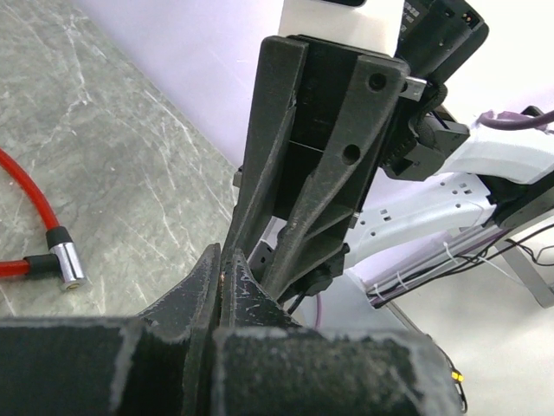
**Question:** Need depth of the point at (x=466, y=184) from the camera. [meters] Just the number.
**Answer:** 0.475

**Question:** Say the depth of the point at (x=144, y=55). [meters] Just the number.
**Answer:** 0.724

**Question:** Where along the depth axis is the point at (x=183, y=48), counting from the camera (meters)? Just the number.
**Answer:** 0.703

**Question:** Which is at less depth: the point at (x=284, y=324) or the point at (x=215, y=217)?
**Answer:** point at (x=284, y=324)

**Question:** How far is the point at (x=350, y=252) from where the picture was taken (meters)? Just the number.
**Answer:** 0.452

